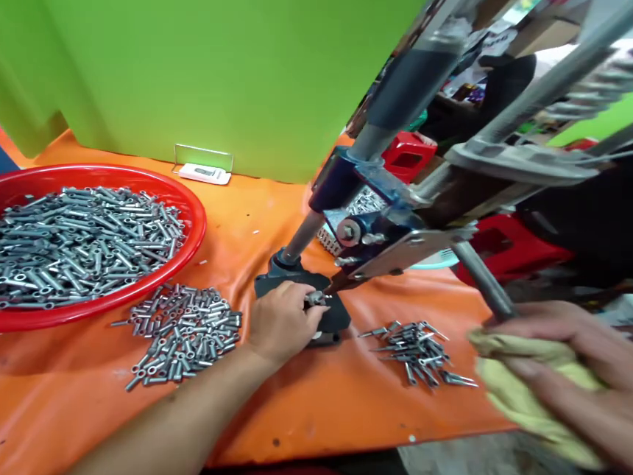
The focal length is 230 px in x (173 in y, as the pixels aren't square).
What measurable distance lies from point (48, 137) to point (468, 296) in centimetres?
104.2

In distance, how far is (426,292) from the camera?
510 millimetres

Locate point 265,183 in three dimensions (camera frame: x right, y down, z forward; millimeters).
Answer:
(-138, -195, 601)

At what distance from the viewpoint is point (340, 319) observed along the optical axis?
369mm

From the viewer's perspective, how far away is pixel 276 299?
28.9 cm

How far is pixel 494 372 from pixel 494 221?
1.465m

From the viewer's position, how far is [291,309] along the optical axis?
0.932 ft

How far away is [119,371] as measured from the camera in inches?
9.39

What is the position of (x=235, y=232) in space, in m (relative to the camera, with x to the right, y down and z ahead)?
(-0.166, -0.014, 0.445)

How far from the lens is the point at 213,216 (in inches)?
17.82

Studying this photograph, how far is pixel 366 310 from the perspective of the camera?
0.437 metres

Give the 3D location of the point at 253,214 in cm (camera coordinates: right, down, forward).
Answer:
(-14.3, -7.1, 50.6)

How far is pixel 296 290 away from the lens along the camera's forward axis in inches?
12.00

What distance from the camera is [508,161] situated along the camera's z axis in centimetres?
11.7
